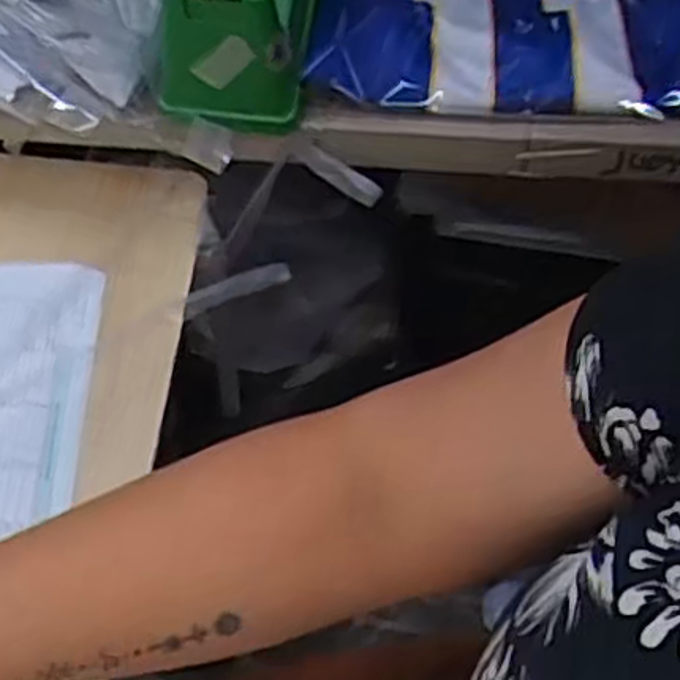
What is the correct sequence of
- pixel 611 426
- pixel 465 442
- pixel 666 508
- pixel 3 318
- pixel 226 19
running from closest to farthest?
pixel 666 508, pixel 611 426, pixel 465 442, pixel 226 19, pixel 3 318

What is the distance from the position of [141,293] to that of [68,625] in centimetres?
24.0

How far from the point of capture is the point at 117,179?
23.97 inches

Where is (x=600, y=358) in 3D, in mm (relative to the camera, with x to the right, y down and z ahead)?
(79, 5, 293)

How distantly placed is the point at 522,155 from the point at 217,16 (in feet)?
0.63

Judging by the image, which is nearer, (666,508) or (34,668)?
(666,508)

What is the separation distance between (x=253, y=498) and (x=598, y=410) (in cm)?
14.3

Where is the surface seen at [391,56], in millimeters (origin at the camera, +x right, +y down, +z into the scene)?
(29, -159, 534)

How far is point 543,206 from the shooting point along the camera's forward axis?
789 millimetres

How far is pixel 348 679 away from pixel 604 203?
1.415 ft

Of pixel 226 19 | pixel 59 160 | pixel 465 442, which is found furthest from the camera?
pixel 59 160

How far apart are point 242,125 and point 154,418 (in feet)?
0.56

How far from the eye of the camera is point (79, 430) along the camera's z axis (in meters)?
0.52

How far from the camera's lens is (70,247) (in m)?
0.57

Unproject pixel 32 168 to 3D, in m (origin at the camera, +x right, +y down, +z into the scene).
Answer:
(-0.190, -0.106, 0.593)

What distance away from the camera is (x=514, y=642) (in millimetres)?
289

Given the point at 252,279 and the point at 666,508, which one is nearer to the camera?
the point at 666,508

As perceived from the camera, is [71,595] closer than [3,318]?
Yes

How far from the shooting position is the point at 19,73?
19.56 inches

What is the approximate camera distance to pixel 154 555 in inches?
14.49

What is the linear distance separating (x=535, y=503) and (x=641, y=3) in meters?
0.37

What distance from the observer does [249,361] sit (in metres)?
0.98

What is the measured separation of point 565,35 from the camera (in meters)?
0.55
